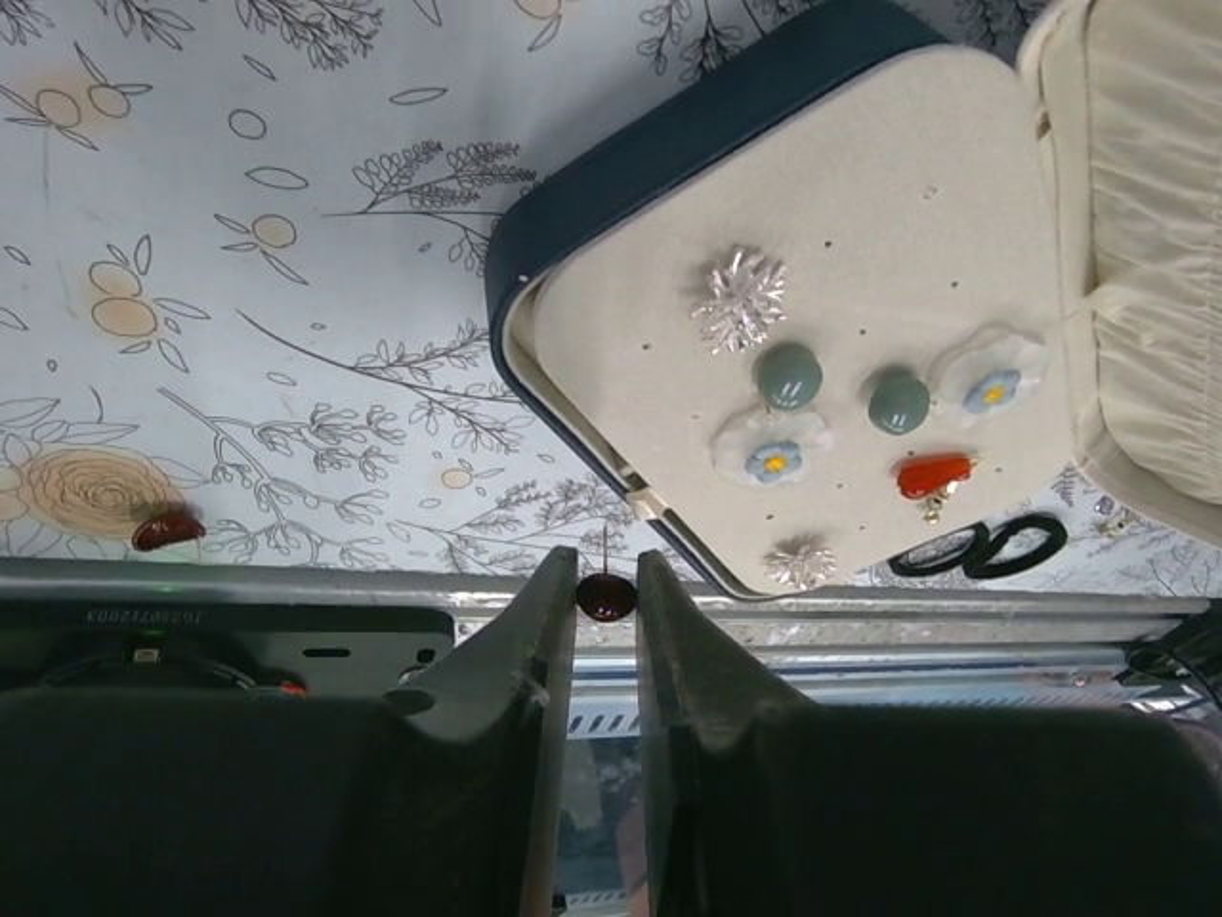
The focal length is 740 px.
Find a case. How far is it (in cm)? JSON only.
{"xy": [913, 176], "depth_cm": 13.6}
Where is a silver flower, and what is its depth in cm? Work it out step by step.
Position in the image: (749, 285)
Edges: (704, 338), (781, 261)
Span in the image = √((781 - 704)² + (338 - 261)²) = 109 px
True span ≈ 2.1 cm
Depth = focal length × true span / span in the image = 740 × 2.1 / 109 = 14.3 cm
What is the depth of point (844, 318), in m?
0.16
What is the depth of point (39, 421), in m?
0.18
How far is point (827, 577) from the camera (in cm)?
22.6
